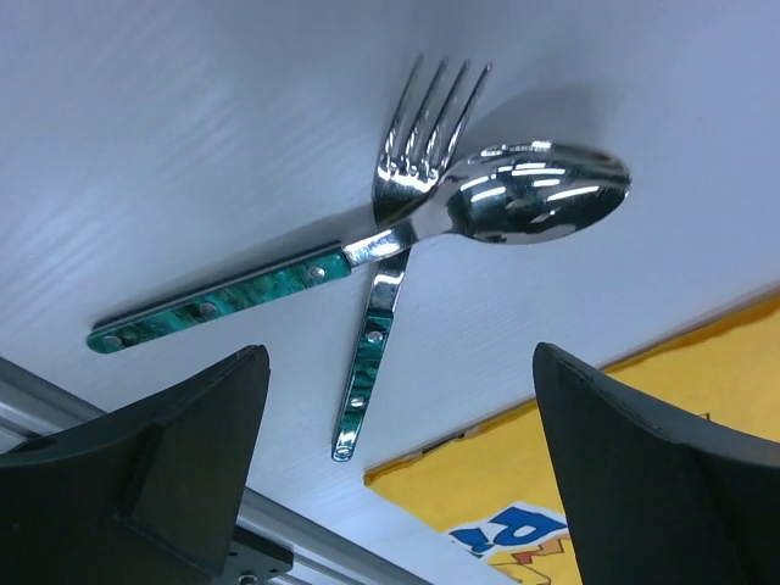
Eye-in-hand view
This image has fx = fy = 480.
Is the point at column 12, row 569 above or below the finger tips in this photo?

Below

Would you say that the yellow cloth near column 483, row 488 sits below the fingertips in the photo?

Yes

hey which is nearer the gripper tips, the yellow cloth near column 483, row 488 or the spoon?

The spoon

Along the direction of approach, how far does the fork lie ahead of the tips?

5.3 centimetres

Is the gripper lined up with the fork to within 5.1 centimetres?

Yes

